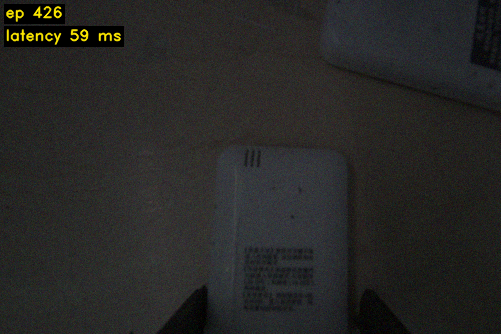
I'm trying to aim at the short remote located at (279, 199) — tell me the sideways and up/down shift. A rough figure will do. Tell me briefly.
Adjust 1 millimetre left and 39 millimetres up.
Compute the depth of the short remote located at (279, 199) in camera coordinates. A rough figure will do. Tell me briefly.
The depth is 89 millimetres.
